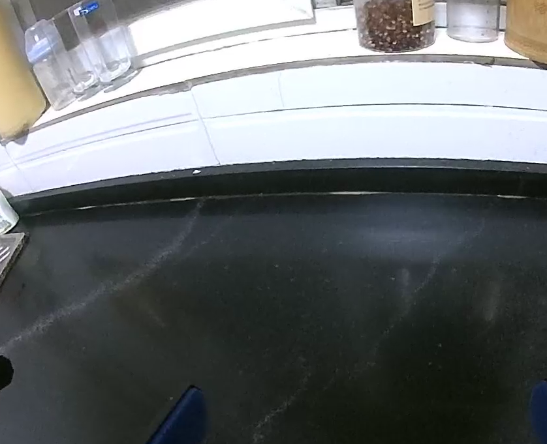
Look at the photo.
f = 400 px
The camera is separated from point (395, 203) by 462 millimeters.
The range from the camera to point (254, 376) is 357 millimeters.
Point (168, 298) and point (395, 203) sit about 291 millimeters from each other.
